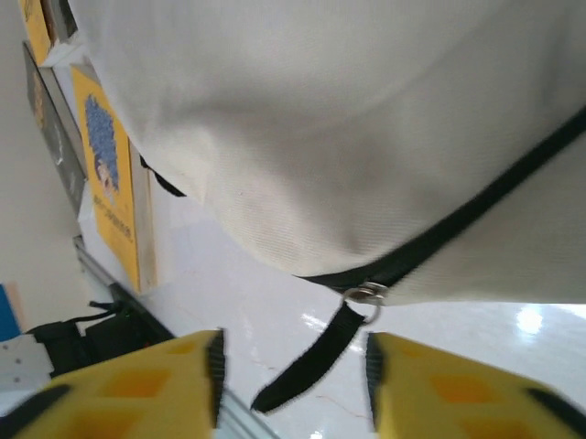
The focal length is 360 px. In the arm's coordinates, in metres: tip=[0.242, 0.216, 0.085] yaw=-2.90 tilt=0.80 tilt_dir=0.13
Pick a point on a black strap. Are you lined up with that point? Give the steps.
Black strap: pixel (334, 337)
Where the gripper would land if lowered vertically: (373, 295)
Gap right in the image ~ -0.008 m
Gap up in the image ~ -0.017 m
Image right, in the arm's axes = (cos(yaw), sin(yaw)) = (cos(-2.90), sin(-2.90)) = (-0.971, -0.239)
Image up, in the arm's axes = (-sin(yaw), cos(yaw)) = (0.239, -0.971)
Move = gap right * image right + gap up * image up = -0.008 * (-0.971, -0.239) + (-0.017) * (0.239, -0.971) = (0.004, 0.018) m
Goal = tip + move = (0.242, 0.216) + (0.004, 0.018) = (0.246, 0.234) m
Length of the move = sqrt(0.004**2 + 0.018**2) = 0.018 m
Lined up (within 0.02 m)? 0.018 < 0.02, so yes
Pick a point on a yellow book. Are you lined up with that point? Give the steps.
Yellow book: pixel (106, 145)
Where the gripper would land if lowered vertically: (373, 295)
Gap right in the image ~ -0.321 m
Gap up in the image ~ 0.003 m
Image right, in the arm's axes = (cos(yaw), sin(yaw)) = (cos(-2.90), sin(-2.90)) = (-0.971, -0.239)
Image up, in the arm's axes = (-sin(yaw), cos(yaw)) = (0.239, -0.971)
Move = gap right * image right + gap up * image up = -0.321 * (-0.971, -0.239) + 0.003 * (0.239, -0.971) = (0.312, 0.074) m
Goal = tip + move = (0.242, 0.216) + (0.312, 0.074) = (0.554, 0.290) m
Length of the move = sqrt(0.312**2 + 0.074**2) = 0.321 m
Lined up (within 0.02 m)? 0.321 >= 0.02, so no
